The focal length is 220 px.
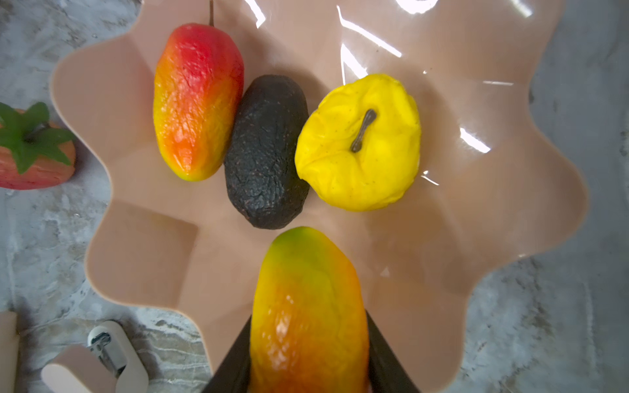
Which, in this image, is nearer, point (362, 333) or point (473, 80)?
point (362, 333)

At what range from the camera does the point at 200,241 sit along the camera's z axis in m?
0.147

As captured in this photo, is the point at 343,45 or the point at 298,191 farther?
the point at 343,45

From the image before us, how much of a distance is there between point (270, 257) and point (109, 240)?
0.104 m

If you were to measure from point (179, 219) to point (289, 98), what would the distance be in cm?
10.2

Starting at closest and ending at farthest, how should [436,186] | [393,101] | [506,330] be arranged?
1. [393,101]
2. [436,186]
3. [506,330]

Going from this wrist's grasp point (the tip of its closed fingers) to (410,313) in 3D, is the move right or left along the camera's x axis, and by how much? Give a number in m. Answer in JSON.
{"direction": "right", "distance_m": 0.060}

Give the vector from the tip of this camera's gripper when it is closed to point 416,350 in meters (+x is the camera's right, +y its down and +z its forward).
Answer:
(0.057, 0.027, 0.021)

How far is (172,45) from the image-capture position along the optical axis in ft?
0.364

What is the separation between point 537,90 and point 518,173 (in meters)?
0.094

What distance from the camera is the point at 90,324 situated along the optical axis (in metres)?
0.193

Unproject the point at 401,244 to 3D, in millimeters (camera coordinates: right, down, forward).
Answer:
(62, 32, 149)

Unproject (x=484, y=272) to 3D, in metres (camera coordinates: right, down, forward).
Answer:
(0.091, 0.038, 0.114)

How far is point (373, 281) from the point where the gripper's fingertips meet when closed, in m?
0.076

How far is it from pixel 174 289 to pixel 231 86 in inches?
4.50

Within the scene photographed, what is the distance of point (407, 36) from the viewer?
13.0 centimetres

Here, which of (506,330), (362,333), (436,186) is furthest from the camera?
(506,330)

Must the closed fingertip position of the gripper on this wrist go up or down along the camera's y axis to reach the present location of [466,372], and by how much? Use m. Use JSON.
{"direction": "down", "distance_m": 0.079}

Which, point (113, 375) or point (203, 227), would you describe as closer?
point (203, 227)

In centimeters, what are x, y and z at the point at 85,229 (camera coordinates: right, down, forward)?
(-19.3, 2.9, 18.9)

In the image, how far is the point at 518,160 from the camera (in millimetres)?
109

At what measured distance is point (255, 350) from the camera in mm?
64

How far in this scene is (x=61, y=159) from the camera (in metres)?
0.159

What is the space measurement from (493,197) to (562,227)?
0.089 ft

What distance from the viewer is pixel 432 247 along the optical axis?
0.137m

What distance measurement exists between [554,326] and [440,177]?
0.143 m

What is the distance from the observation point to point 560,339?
16.2cm
